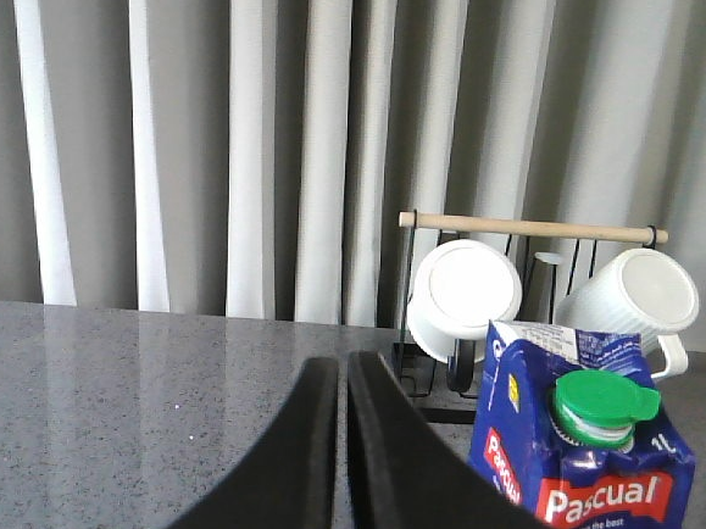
Q1. How far away from the viewer does the spot at (109, 429) sit? Tell me briefly.
A1. 51.3 cm from the camera.

Q2. What depth does the camera see the spot at (407, 373) at? Tell me briefly.
A2. Somewhere near 62.1 cm.

Q3. What is the distance between the camera and the spot at (17, 445)? Tell me briefly.
A3. The depth is 48.6 cm.

